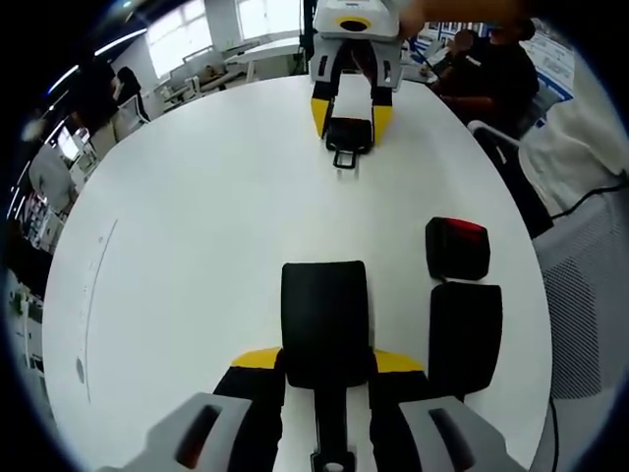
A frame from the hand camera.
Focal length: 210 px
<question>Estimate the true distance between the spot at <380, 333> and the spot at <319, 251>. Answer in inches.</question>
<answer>3.0in</answer>
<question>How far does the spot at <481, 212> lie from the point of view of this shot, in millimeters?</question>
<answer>172mm</answer>
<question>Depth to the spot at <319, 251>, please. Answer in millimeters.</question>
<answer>159mm</answer>
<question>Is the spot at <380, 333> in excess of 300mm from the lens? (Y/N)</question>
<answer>N</answer>
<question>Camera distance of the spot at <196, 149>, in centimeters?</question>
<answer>24.7cm</answer>
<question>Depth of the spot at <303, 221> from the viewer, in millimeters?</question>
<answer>173mm</answer>
